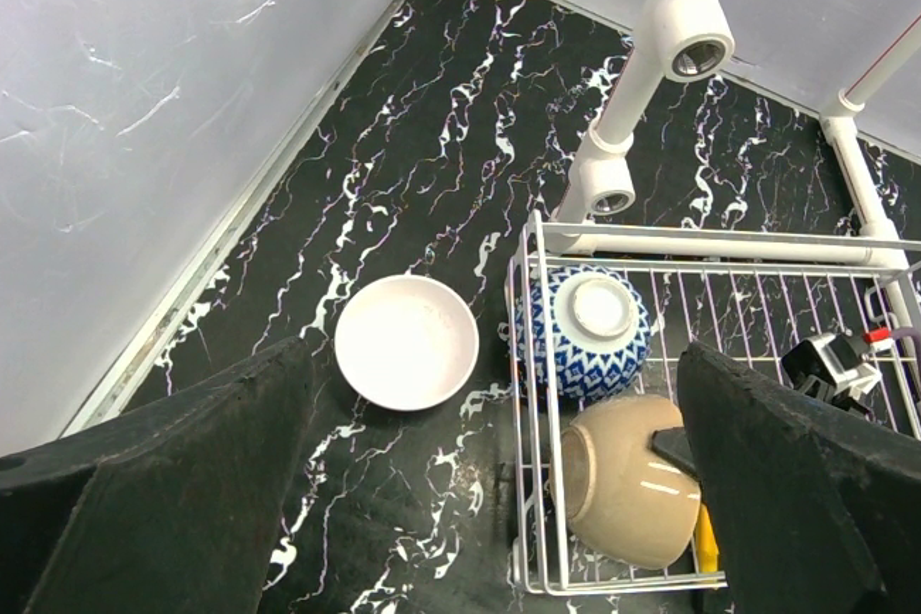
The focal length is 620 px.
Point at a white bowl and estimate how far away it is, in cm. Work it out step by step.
Location: (407, 341)
Edge pixels: (335, 343), (478, 343)
Size in the image = 478 - 335 = 143 px
Real size ≈ 11.1 cm
Distance = focal length * real size / size in the image = 620 * 11.1 / 143 = 48.1 cm
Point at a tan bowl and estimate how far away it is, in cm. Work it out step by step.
Location: (632, 501)
Edge pixels: (627, 397), (634, 564)
Size in the image = sqrt((634 - 627)^2 + (564 - 397)^2) = 167 px
Real size ≈ 10.4 cm
Distance = focal length * real size / size in the image = 620 * 10.4 / 167 = 38.6 cm
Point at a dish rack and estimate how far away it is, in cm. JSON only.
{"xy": [741, 305], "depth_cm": 61.1}
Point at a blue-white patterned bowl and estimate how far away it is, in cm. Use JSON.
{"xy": [600, 315], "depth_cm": 46.5}
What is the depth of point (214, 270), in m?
0.525
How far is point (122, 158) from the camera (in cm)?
40.7
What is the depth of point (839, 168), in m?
0.716
